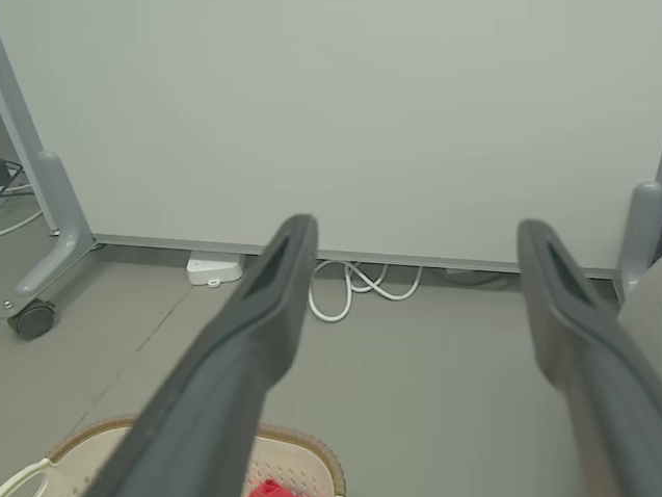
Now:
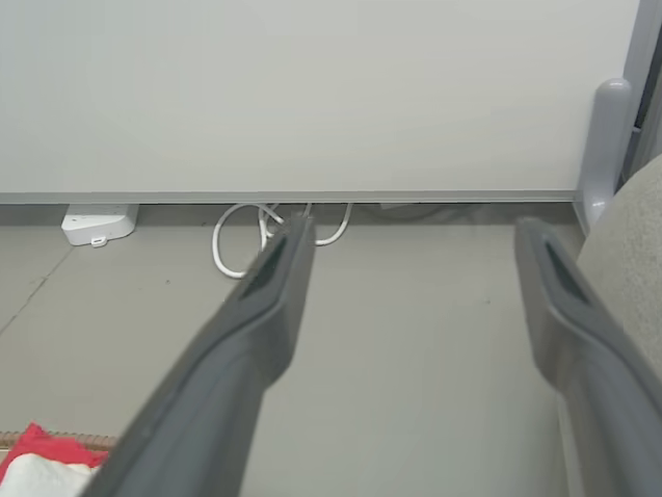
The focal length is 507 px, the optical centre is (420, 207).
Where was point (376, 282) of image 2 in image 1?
[442, 334]
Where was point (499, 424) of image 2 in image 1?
[545, 458]
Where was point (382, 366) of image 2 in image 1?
[448, 403]
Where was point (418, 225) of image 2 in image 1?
[477, 289]
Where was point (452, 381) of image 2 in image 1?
[506, 420]
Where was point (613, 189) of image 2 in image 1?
[645, 269]
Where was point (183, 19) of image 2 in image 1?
[317, 117]
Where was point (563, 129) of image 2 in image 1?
[605, 217]
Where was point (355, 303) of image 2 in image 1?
[425, 350]
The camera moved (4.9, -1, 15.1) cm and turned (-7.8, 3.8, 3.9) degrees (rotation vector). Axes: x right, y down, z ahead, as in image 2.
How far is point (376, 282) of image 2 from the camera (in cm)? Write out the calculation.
Same point in image 1: (442, 334)
Lens distortion: small
Without the rotation = (442, 334) rotated by (7.8, -3.8, -3.9) degrees = (414, 262)
Parallax in x = 414 - 376 = 38 px
Pixels from centre = 414 - 420 = -6 px
Depth = (focal length * move right - pixels from centre * move ahead) / parallax = (507 * 4.9 - (-6) * 15.1) / 38 = (2484.3 - (-90.6)) / 38 = 2574.9 / 38 = 67.8 cm
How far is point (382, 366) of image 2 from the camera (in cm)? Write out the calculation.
Same point in image 1: (448, 403)
Lens distortion: small
Without the rotation = (448, 403) rotated by (7.8, -3.8, -3.9) degrees = (424, 326)
Parallax in x = 424 - 382 = 42 px
Pixels from centre = 424 - 420 = 4 px
Depth = (focal length * move right - pixels from centre * move ahead) / parallax = (507 * 4.9 - 4 * 15.1) / 42 = (2484.3 - 60.4) / 42 = 2423.9 / 42 = 57.7 cm
